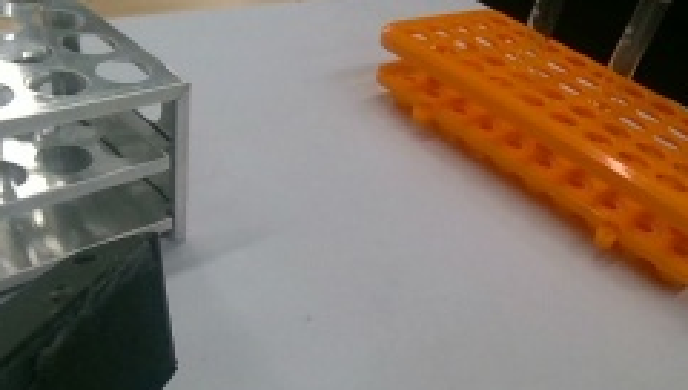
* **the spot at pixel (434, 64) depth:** 37 cm
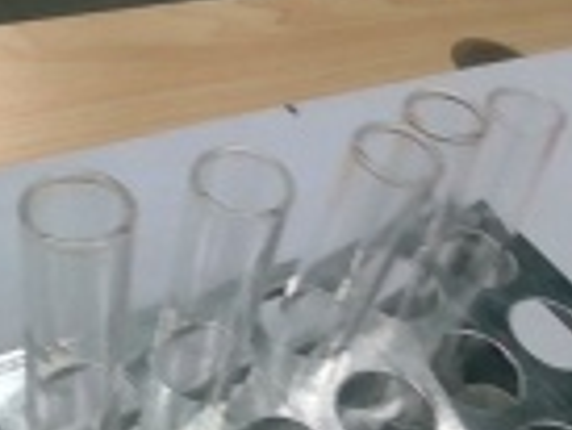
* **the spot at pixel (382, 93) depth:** 37 cm
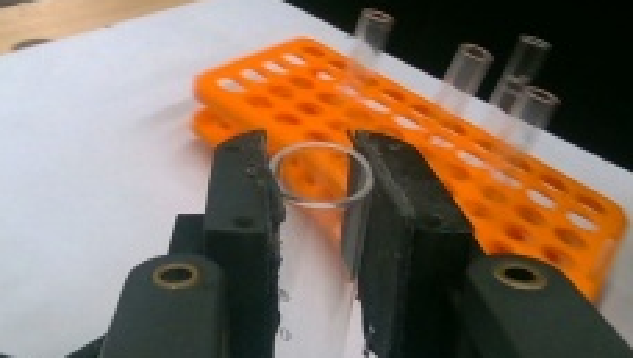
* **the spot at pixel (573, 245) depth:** 34 cm
